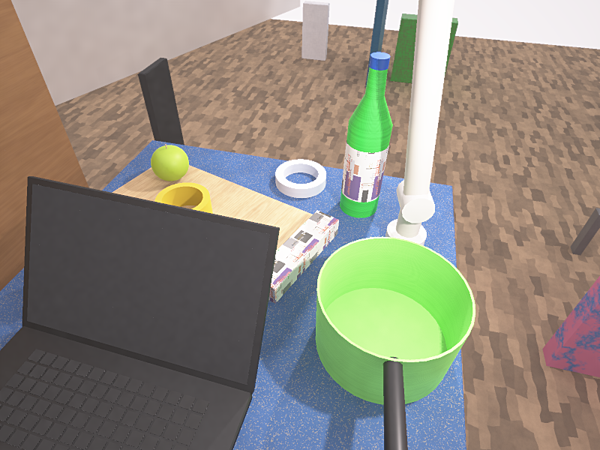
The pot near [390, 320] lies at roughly 61.9 cm from the camera.
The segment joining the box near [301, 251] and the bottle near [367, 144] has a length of 21.4 cm.
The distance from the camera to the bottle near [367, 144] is 69.0 cm.
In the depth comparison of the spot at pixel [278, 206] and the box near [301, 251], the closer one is the box near [301, 251].
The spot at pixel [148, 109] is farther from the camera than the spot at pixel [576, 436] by 55.6 cm.
